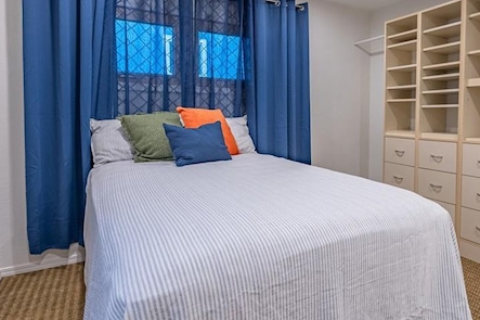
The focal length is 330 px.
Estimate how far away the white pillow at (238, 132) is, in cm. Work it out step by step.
Edge pixels: (236, 117), (246, 153)
Actual size ≈ 30.8 cm
Size in the image = sqrt((246 - 236)^2 + (153 - 117)^2) = 37 px
Distance = focal length * actual size / size in the image = 330 * 30.8 / 37 = 274.7 cm
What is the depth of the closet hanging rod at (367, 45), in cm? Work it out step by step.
Edge pixels: (354, 45), (384, 37)
Actual size ≈ 35.5 cm
Size in the image = sqrt((384 - 354)^2 + (45 - 37)^2) = 31 px
Distance = focal length * actual size / size in the image = 330 * 35.5 / 31 = 377.9 cm
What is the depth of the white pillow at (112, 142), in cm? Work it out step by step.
Edge pixels: (112, 119), (112, 162)
Actual size ≈ 29.2 cm
Size in the image = 162 - 119 = 43 px
Distance = focal length * actual size / size in the image = 330 * 29.2 / 43 = 224.1 cm
